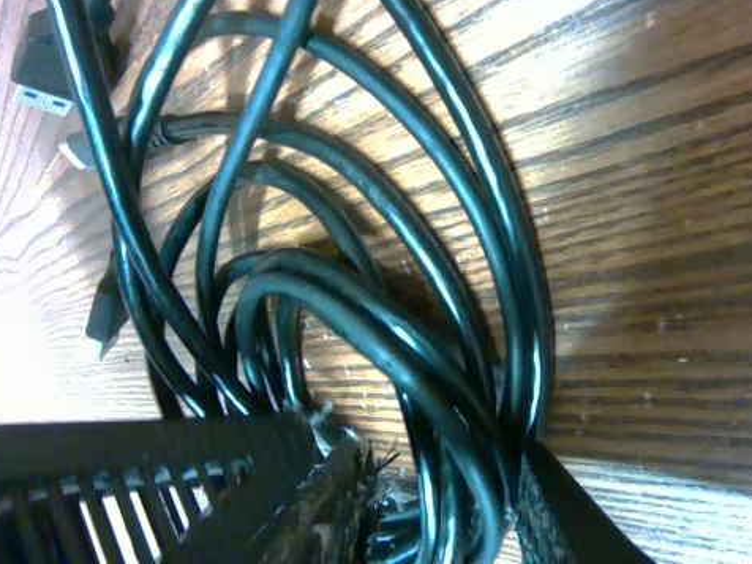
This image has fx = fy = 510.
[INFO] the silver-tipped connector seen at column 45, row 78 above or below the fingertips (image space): above
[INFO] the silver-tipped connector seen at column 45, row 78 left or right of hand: left
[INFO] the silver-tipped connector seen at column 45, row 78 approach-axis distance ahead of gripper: 3 in
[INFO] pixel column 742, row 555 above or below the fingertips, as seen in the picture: below
